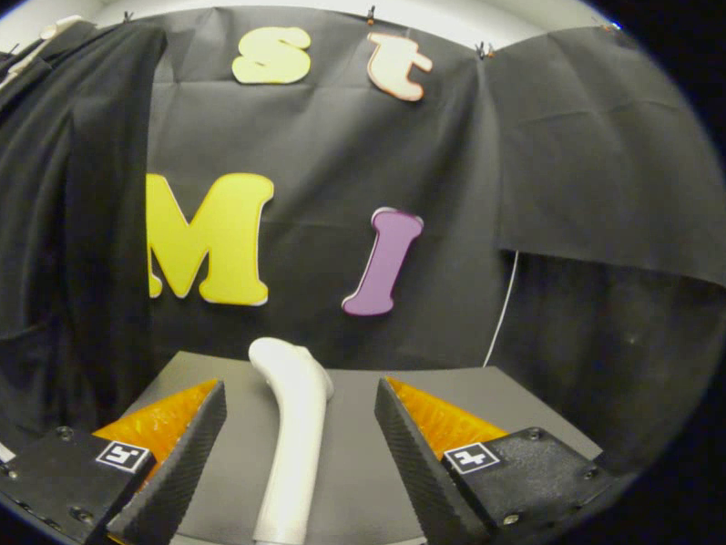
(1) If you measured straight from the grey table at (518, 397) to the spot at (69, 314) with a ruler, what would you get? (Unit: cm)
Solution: 52.9 centimetres
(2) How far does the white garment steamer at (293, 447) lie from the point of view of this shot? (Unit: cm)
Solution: 16.7 centimetres
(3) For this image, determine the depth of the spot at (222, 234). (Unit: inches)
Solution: 21.8 inches
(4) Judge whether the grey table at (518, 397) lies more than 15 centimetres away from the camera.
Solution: yes
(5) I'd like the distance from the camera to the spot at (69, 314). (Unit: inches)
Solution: 5.3 inches
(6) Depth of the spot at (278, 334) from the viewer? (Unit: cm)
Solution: 66.4 centimetres
